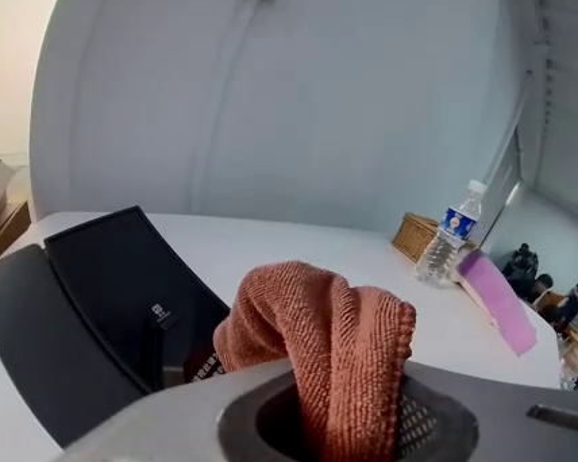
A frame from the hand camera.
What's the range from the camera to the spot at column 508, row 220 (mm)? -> approx. 2540 millimetres
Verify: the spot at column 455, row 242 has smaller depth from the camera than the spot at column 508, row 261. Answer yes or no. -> yes
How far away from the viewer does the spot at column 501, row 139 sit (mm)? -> approx. 993 millimetres
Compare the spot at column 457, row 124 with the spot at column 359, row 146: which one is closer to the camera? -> the spot at column 359, row 146
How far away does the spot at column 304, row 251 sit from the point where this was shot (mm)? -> approx. 360 millimetres
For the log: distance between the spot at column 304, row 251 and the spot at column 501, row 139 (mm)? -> approx. 1886 millimetres
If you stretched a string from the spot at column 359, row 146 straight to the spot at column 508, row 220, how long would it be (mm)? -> approx. 4470 millimetres
